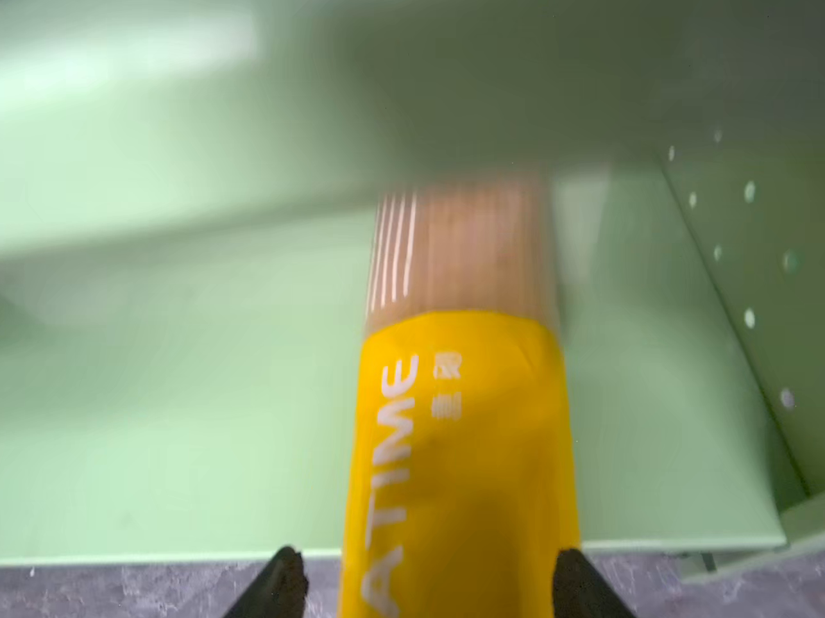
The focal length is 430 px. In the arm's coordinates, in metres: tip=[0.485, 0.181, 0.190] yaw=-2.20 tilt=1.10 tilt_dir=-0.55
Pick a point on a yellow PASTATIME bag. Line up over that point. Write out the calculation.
Yellow PASTATIME bag: pixel (462, 484)
Where the gripper would land: (437, 578)
Offset right in the picture ≈ 0.008 m
Offset up in the picture ≈ 0.022 m
Picture right, in the arm's axes = (cos(yaw), sin(yaw)) = (cos(-2.20), sin(-2.20)) = (-0.589, -0.808)
Picture up, in the arm's axes = (-sin(yaw), cos(yaw)) = (0.808, -0.589)
Move = offset right × picture right + offset up × picture up = 0.008 × (-0.589, -0.808) + 0.022 × (0.808, -0.589) = (0.013, -0.019) m
Goal = tip + move = (0.485, 0.181) + (0.013, -0.019) = (0.498, 0.162) m
Length of the move = √(0.013² + (-0.019)²) = 0.023 m
Lined up before moving (within 0.02 m)? 0.023 ≥ 0.02, so no
